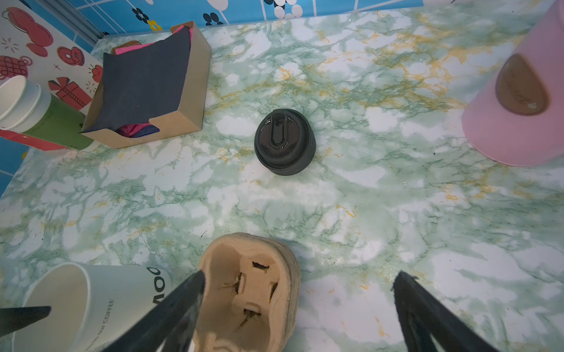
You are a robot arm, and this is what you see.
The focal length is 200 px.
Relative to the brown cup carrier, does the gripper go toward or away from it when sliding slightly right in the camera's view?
away from
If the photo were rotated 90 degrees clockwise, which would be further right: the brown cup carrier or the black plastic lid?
the black plastic lid
